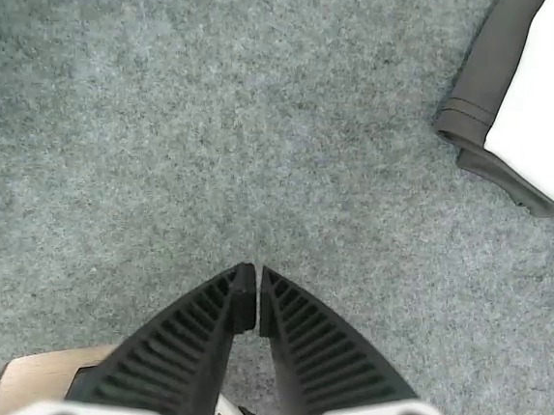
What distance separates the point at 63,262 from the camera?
231mm

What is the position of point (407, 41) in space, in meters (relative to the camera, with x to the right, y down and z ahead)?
(0.073, -0.093, 0.244)

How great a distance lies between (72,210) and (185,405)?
0.18 meters

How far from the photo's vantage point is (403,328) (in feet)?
0.84

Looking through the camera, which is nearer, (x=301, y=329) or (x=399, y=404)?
(x=399, y=404)

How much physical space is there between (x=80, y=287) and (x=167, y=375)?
0.546ft

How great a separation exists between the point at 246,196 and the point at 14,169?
0.386 ft

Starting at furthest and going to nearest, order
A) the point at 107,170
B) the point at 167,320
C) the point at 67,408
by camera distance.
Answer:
1. the point at 107,170
2. the point at 167,320
3. the point at 67,408

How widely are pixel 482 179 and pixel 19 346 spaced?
10.81 inches

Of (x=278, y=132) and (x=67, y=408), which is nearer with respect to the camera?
(x=67, y=408)

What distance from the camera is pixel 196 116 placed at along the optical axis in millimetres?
233

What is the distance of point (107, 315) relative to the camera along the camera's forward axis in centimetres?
23.4

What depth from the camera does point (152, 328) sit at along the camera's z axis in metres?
0.10

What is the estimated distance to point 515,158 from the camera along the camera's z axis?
0.719 feet

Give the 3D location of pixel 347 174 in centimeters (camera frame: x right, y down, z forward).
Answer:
(4.0, -1.9, 24.7)

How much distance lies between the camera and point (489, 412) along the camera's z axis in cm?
26.9

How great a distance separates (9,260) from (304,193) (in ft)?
0.52

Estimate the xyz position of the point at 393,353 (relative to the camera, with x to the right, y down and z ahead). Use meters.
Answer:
(0.069, 0.087, 0.257)

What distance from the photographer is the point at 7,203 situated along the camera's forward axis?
0.739ft

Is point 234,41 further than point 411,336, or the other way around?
point 411,336

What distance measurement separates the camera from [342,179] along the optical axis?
24.7cm

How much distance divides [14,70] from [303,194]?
6.29 inches

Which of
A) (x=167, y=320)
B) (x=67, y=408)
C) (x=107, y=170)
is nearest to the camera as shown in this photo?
(x=67, y=408)
